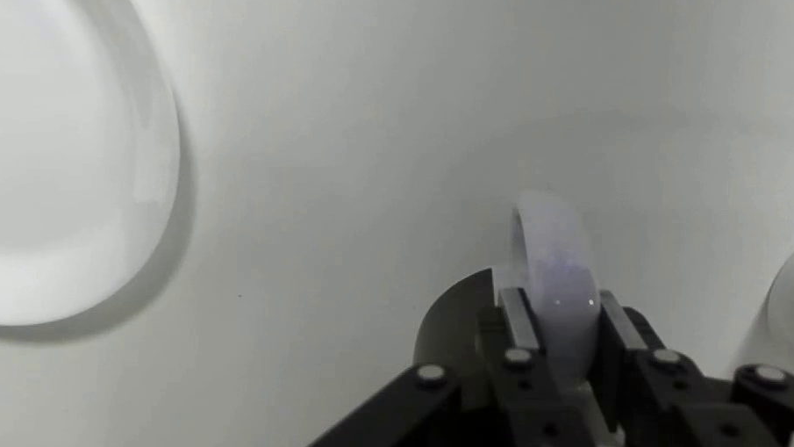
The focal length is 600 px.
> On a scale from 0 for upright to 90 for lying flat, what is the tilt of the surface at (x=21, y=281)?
Roughly 61°.
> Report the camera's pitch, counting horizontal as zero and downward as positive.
Roughly 69°.
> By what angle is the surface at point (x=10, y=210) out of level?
Roughly 1°.
